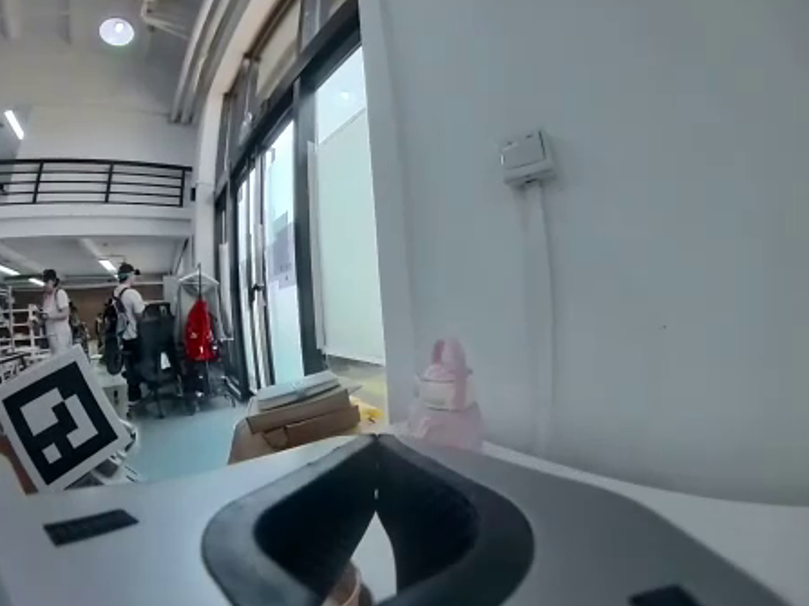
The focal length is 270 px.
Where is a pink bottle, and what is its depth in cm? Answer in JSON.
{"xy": [446, 416], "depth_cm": 33.1}
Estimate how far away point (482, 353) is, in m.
0.499
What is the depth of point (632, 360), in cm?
31.4
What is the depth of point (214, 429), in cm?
210.5
